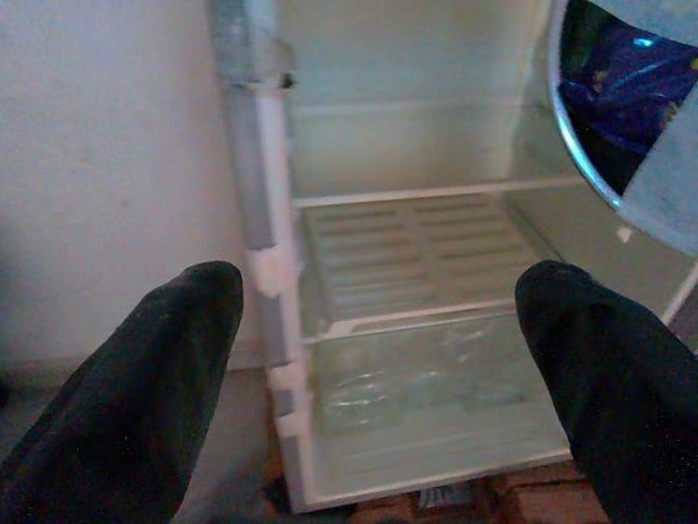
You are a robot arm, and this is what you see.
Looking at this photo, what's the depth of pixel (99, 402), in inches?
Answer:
2.3 inches
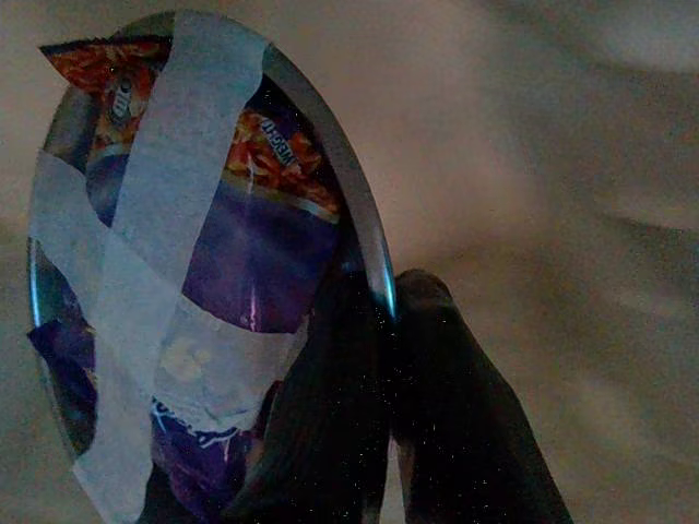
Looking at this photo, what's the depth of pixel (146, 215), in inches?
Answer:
4.3 inches
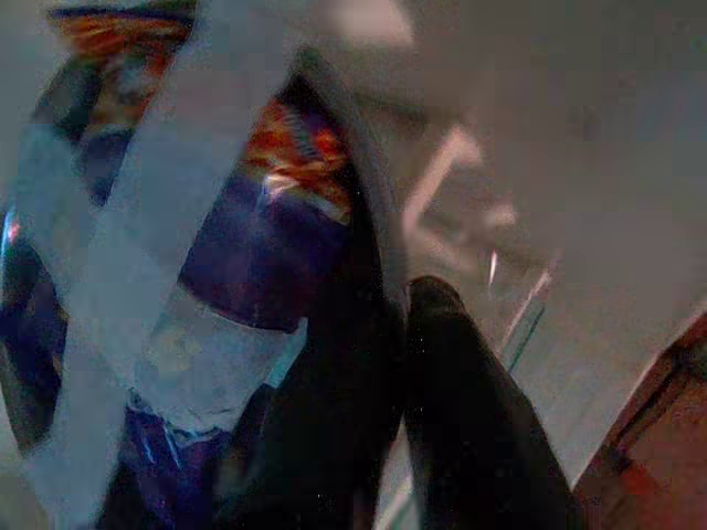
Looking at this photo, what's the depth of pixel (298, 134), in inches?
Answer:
3.7 inches
